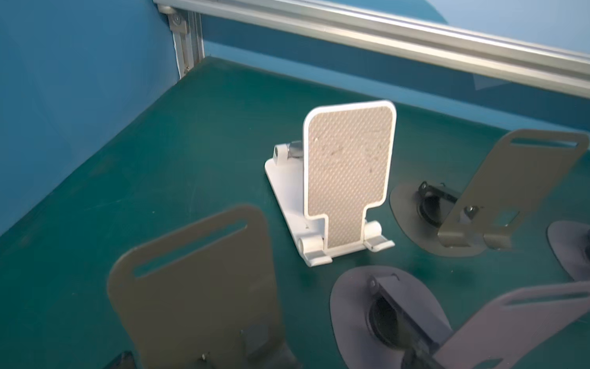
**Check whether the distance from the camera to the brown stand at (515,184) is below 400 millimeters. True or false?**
True

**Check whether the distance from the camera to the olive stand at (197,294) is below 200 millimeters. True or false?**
True

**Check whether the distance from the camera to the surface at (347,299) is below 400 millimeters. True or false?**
True

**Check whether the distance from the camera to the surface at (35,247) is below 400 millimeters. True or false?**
True

